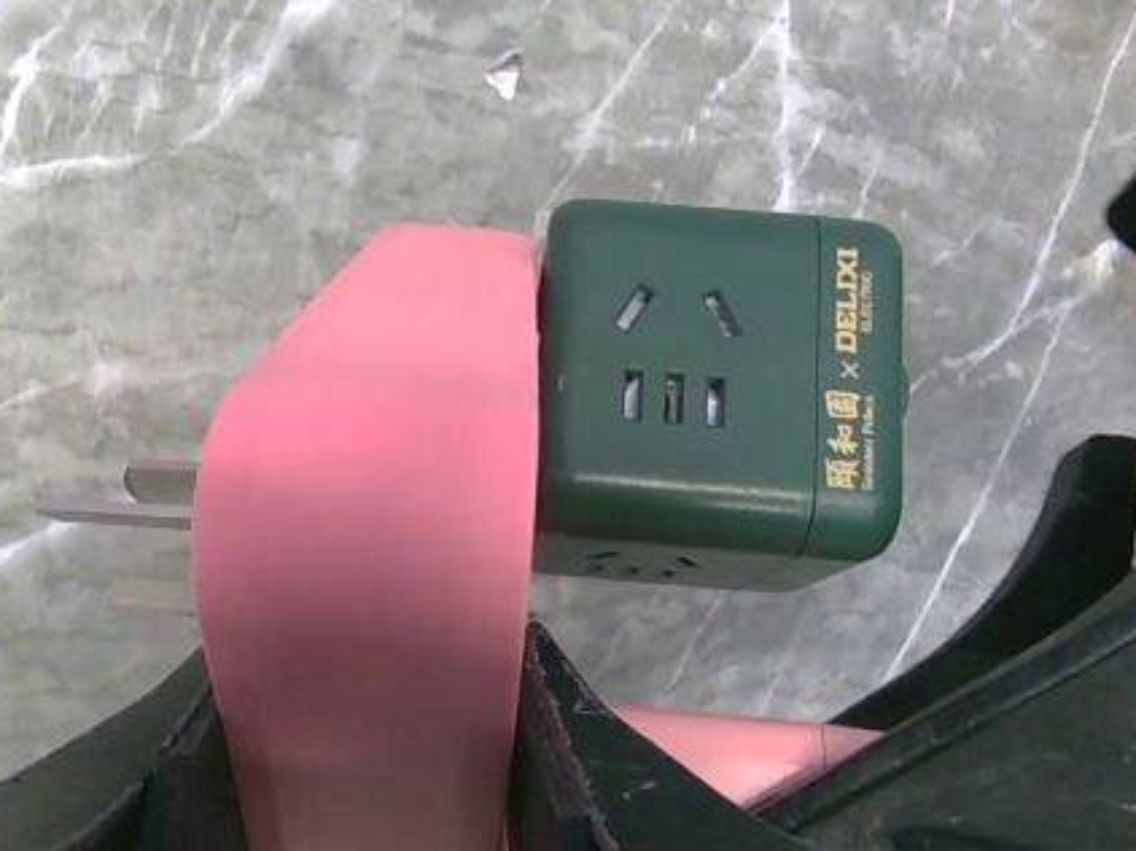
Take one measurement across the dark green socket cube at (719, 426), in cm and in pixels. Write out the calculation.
Physical size ~ 6.1 cm
Endpoints: (712, 585), (730, 211)
Size in the image = sqrt((730 - 712)**2 + (585 - 211)**2) = 374 px
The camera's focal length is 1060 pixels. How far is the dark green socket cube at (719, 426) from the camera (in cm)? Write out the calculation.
Distance from the camera = focal length * physical size / size in the image = 1060 * 6.1 / 374 = 17.3 cm
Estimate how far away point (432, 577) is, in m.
0.094
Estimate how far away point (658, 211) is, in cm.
16.8
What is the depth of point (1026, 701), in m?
0.129
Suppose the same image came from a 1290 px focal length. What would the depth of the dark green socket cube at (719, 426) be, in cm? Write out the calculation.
Distance from the camera = focal length * physical size / size in the image = 1290 * 6.1 / 374 = 21.0 cm
